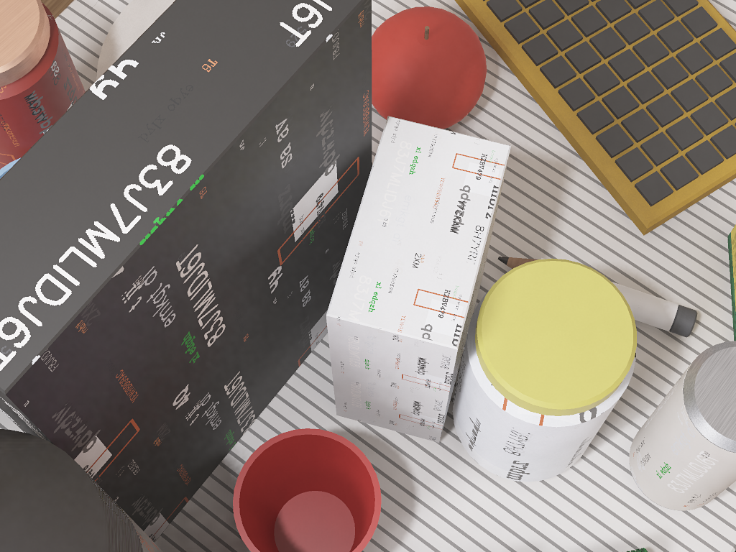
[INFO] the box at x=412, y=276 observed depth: 0.54m
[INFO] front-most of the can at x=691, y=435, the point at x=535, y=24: The can at x=691, y=435
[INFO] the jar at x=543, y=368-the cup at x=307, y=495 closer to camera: The jar
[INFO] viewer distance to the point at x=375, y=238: 0.54m
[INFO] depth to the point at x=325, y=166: 0.52m
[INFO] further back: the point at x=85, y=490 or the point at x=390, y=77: The point at x=390, y=77
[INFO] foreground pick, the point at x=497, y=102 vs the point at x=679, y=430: The point at x=679, y=430
